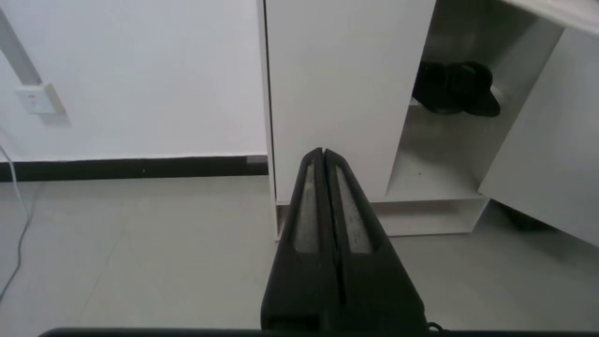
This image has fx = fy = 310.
Between the surface at [548, 295] and the black slippers at [457, 88], how far is it?
51.6 cm

At what distance from the camera does the black slippers at [457, 88] appear?
61.5 cm

How far apart, point to point, are the surface at [128, 20] and the surface at [204, 196]?
46.6 cm

does the surface at [493, 197] sit closer to the lens than the surface at [302, 41] does
no

The surface at [382, 177] and the surface at [334, 129]: which of them is farther from the lens?
the surface at [382, 177]

the depth at the surface at [128, 20]?
66.9 cm

